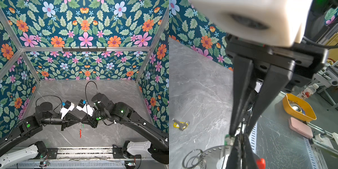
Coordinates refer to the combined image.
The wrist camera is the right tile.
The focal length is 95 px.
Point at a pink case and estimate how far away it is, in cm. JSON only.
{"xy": [300, 129], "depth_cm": 58.5}
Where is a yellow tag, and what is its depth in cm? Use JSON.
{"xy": [181, 125], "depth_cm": 35.5}
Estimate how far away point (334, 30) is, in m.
0.50
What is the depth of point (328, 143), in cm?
65.3
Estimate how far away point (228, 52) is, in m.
0.11
